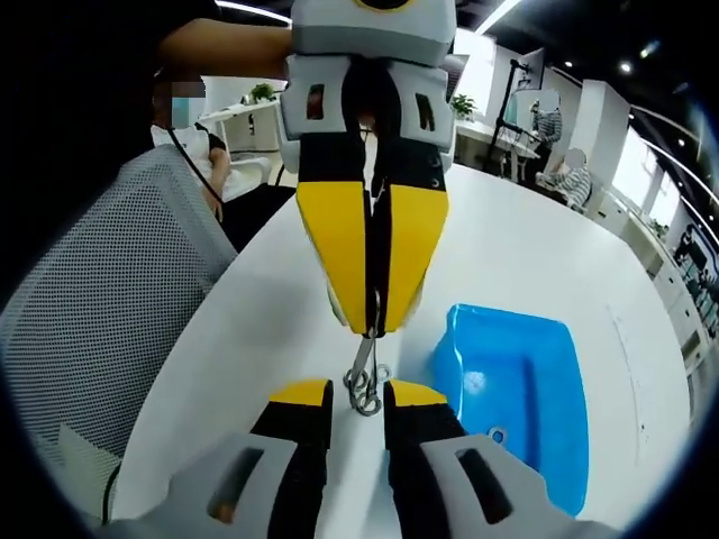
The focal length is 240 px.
(1) distance from camera to point <439, 283>?
Solution: About 24 cm.
(2) Distance of point <533, 398> from the lens?
Solution: About 15 cm.
(3) Tell me how far into the scene point <433, 118> sits, measured from the camera.
Solution: About 8 cm.
(4) When you look at this photo, can you tell me which of the two, point <448, 128> or point <206, 399>, is positioned farther away from the camera that took it?
Solution: Point <206, 399>.
(5) Quick one: depth of point <484, 147>?
Solution: About 215 cm.
(6) What distance is point <340, 446> from the camera at?
Solution: About 13 cm.
